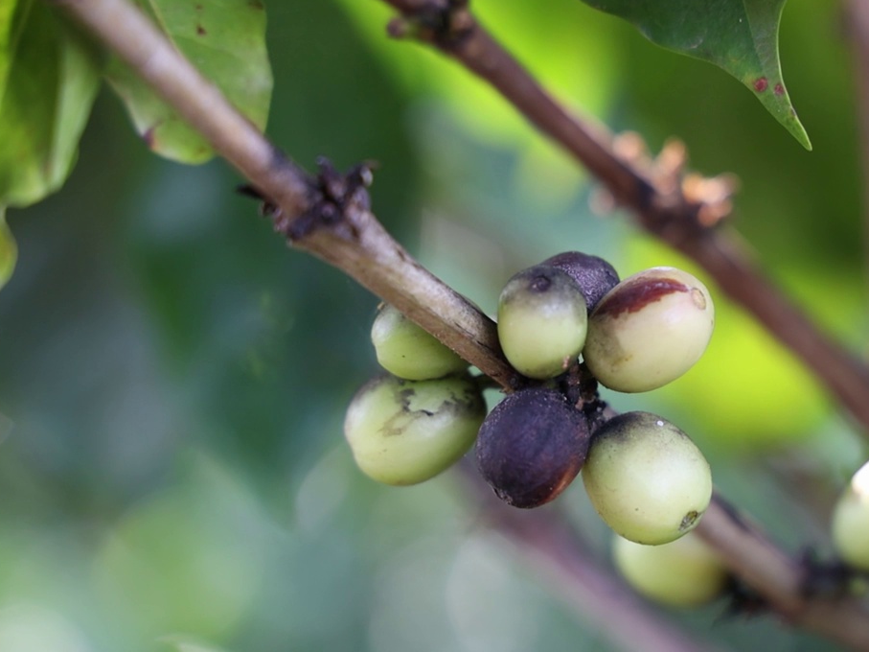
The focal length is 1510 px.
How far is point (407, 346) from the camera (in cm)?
15.2
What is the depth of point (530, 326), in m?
0.145
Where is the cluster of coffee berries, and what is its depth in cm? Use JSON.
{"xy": [558, 399], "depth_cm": 15.0}
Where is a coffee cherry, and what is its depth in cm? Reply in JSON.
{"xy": [412, 426], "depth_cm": 15.8}
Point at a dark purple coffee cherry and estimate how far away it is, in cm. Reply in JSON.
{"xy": [532, 446], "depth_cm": 14.5}
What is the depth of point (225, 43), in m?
0.170
